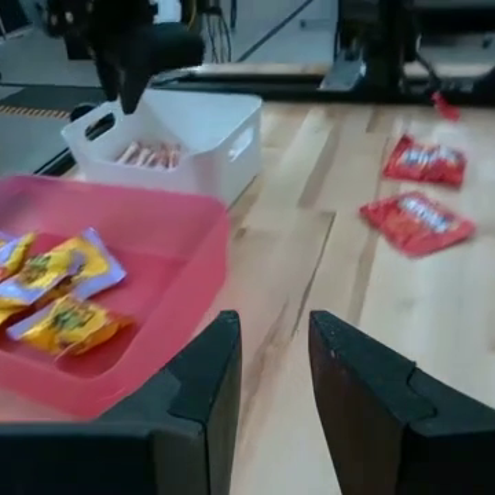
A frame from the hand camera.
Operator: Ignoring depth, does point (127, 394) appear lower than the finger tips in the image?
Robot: yes
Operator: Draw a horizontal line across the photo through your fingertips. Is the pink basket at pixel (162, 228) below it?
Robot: no
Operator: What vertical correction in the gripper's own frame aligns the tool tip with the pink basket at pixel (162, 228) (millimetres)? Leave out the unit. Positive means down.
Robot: 64
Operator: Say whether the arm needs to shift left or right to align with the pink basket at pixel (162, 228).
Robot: left
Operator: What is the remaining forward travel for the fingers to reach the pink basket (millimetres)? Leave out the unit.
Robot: 292
